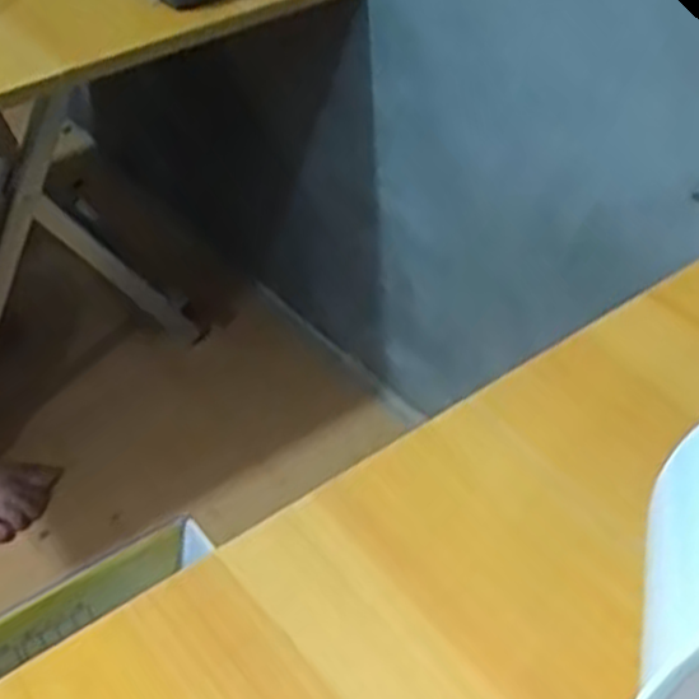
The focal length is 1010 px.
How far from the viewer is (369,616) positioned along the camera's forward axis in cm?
40.3

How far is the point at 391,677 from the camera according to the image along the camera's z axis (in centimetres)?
38.6

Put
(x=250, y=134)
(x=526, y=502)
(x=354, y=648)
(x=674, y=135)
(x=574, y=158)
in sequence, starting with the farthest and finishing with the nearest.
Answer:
(x=250, y=134), (x=574, y=158), (x=674, y=135), (x=526, y=502), (x=354, y=648)

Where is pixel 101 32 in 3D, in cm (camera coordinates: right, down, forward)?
(-28.5, -36.4, 113.5)

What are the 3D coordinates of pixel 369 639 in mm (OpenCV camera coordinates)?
(8, 112, 396)

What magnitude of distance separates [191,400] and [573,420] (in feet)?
2.900

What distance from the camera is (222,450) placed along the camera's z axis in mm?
1330

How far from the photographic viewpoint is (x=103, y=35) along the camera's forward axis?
1148mm

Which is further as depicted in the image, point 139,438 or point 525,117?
point 139,438

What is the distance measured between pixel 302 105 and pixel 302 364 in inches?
13.92

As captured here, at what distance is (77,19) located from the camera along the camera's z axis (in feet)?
3.482

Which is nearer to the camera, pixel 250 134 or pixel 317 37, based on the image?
pixel 317 37

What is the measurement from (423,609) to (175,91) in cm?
104.3

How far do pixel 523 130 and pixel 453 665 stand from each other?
1.784ft

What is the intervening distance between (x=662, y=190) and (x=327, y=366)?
0.696 meters

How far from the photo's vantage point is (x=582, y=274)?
83.7cm

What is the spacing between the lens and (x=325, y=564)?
41.7 cm

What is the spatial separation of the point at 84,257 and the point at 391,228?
483mm

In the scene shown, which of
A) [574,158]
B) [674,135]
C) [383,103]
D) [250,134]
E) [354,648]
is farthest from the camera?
[250,134]

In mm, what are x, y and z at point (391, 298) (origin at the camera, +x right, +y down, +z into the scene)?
(46, -56, 1106)

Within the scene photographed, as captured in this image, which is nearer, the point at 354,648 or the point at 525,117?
the point at 354,648

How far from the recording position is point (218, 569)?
418 mm

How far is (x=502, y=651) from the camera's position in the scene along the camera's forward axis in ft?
1.313
